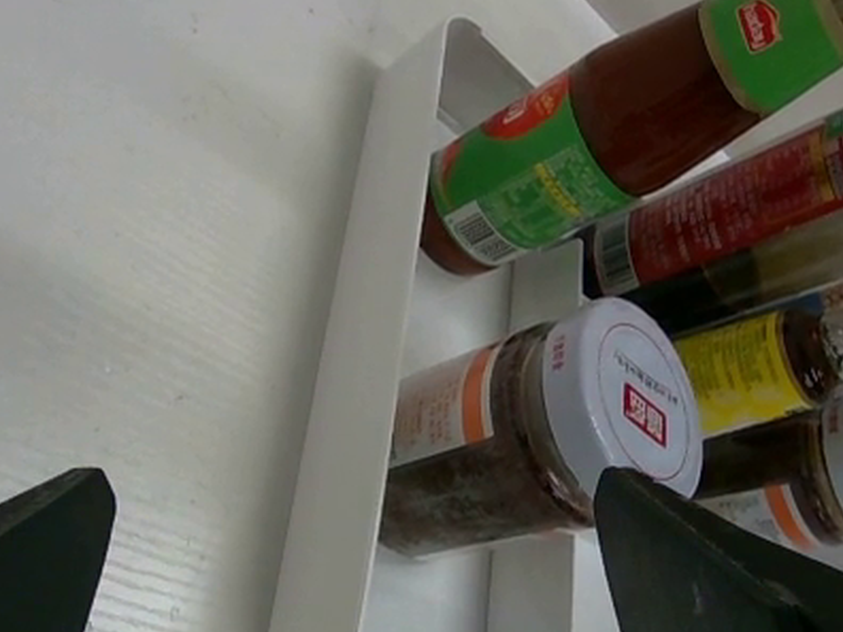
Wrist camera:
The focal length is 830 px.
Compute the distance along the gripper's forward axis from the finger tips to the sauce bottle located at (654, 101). approximately 15.4 centimetres
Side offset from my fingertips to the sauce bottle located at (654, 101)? right: 9.2 centimetres
